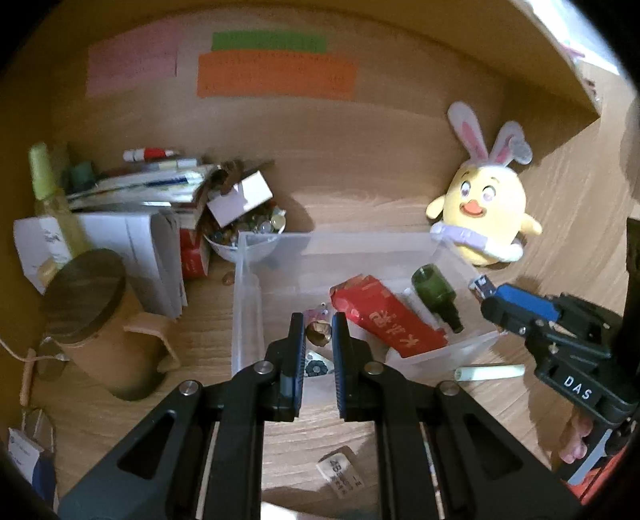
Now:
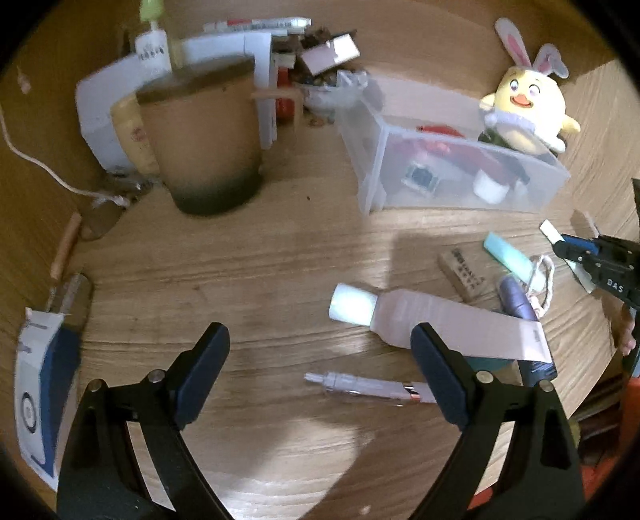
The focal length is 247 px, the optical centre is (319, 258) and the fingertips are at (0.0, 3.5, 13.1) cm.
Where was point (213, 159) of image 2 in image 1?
[114, 377]
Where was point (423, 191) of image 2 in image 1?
[315, 388]
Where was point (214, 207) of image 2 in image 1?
[129, 397]
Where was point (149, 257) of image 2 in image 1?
[90, 420]
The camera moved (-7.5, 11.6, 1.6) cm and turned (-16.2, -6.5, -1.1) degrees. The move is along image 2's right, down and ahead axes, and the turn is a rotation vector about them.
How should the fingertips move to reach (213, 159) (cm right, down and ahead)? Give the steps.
Match in image 1: (114, 377)
Lens distortion: too large to triangulate
Depth by eye ≈ 14.8 cm
Right of the camera ≈ -7.2 cm
Down from the camera ≈ -6.8 cm
Offset = (right, down, depth) − fingertips = (-7.2, -6.8, 14.8) − (0.0, 3.5, 13.1) = (-7.2, -10.3, 1.7) cm
If I closed now, would that point be between the fingertips? no
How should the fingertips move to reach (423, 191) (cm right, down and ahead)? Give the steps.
Match in image 1: (315, 388)
Lens distortion: too large to triangulate
Depth by eye ≈ 18.4 cm
Right of the camera ≈ 8.5 cm
Down from the camera ≈ -5.5 cm
Offset = (right, down, depth) − fingertips = (8.5, -5.5, 18.4) − (0.0, 3.5, 13.1) = (8.5, -9.0, 5.3) cm
If I closed now, would that point be between the fingertips? no
